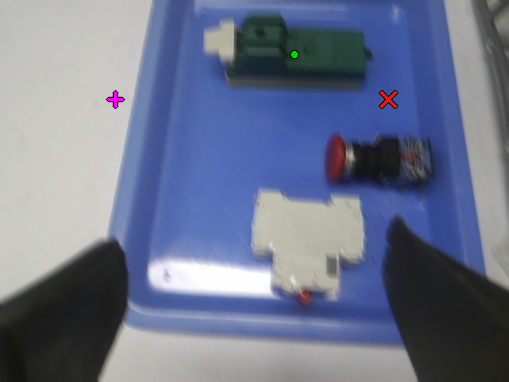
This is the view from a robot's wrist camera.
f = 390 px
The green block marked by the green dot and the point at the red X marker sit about 9 cm from each other.
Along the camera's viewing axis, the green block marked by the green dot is 33 cm out.
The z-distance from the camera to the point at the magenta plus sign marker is 36 cm.
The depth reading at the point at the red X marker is 35 cm.
